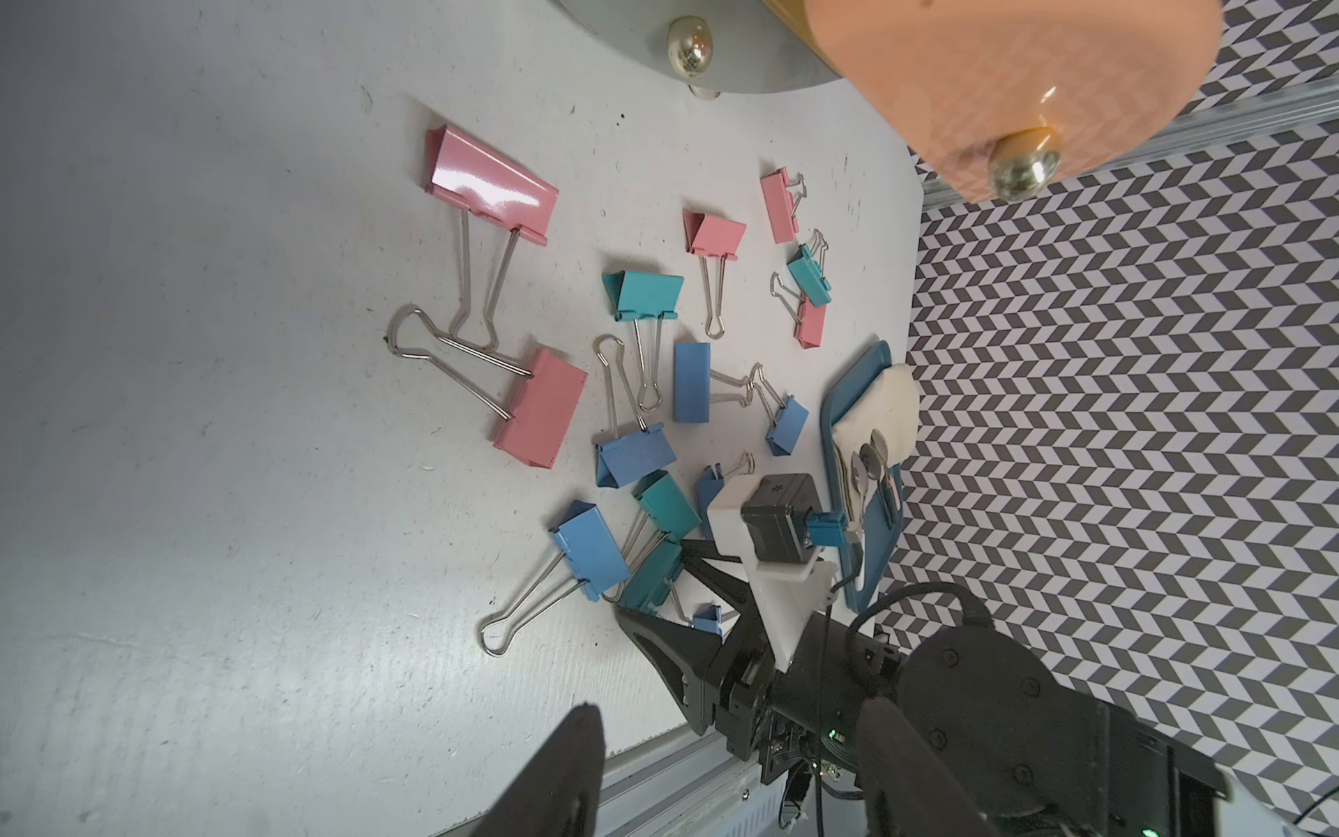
What are the coordinates, in centimeters, of the pink clip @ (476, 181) in a camera-centered frame with axes x right, y down, z forward?

(-9.8, -10.5, 20.1)

